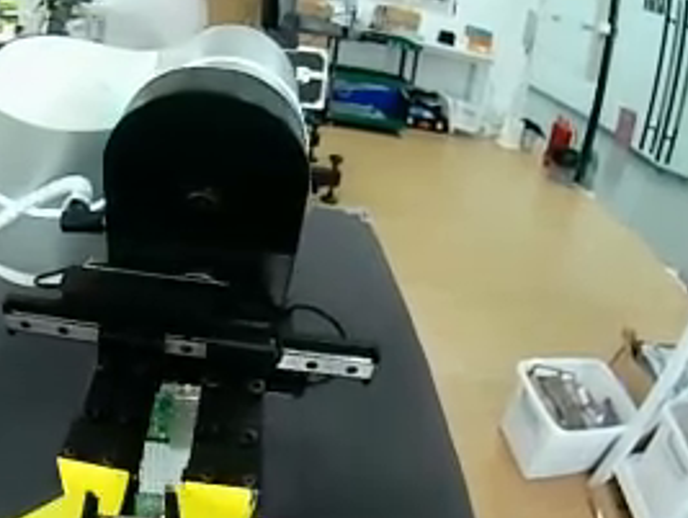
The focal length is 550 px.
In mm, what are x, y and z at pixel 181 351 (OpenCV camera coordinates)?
(-56, 32, 181)

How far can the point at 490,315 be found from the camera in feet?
7.187

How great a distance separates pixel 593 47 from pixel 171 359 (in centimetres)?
471.8

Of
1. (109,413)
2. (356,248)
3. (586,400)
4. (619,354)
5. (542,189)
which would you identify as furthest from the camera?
(542,189)

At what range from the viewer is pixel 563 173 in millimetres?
4248

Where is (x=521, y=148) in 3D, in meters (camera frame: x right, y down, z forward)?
(1.638, -0.969, 4.646)

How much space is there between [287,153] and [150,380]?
8.9cm

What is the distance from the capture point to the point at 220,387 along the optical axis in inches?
6.75

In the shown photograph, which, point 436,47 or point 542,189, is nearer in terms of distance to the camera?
point 542,189

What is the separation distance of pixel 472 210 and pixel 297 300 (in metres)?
2.611

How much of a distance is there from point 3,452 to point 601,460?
166.7 cm

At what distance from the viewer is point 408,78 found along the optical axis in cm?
432.7

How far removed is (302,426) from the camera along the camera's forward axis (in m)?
0.470

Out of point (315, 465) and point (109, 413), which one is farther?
point (315, 465)

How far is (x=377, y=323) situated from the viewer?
2.062 ft

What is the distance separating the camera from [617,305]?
2.546m

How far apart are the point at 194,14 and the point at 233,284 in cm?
410.1

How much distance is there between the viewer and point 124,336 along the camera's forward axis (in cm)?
17.8

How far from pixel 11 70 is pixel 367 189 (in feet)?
9.321

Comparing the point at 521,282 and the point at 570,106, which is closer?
the point at 521,282

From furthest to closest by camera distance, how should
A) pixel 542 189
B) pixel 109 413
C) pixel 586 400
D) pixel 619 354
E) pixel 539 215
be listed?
pixel 542 189
pixel 539 215
pixel 619 354
pixel 586 400
pixel 109 413

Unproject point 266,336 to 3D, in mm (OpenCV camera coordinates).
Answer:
(-27, 27, 188)

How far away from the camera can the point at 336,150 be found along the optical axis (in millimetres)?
3527
